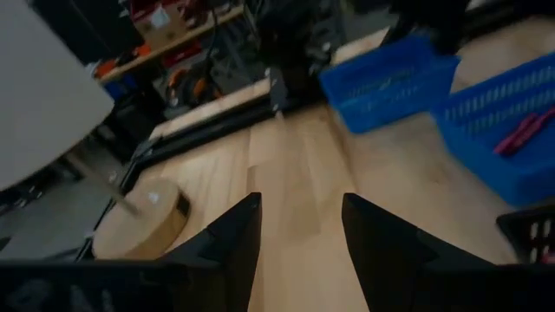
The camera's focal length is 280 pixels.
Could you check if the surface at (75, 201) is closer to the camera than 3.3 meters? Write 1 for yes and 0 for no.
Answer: 1
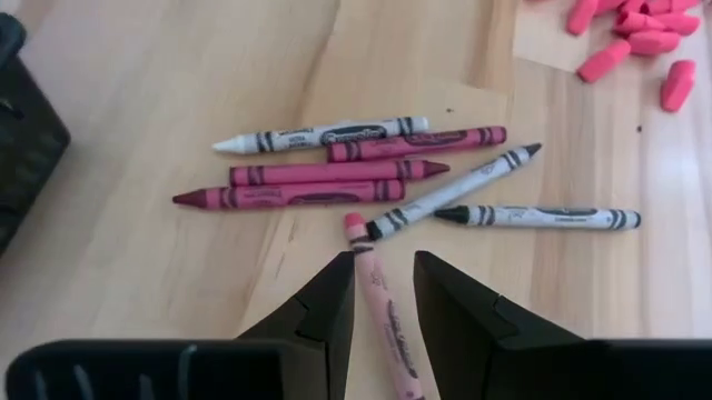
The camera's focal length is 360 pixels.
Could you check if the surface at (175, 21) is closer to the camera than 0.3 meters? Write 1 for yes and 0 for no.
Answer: 1
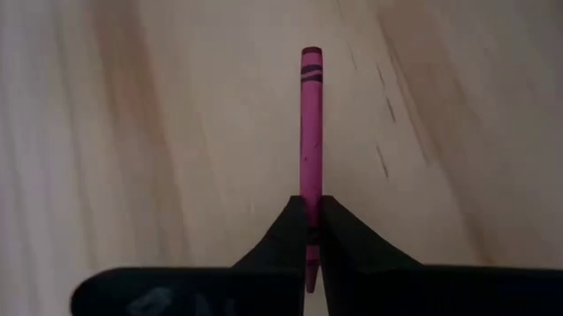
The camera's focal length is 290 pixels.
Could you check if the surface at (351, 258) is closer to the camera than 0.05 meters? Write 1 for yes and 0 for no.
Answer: 0
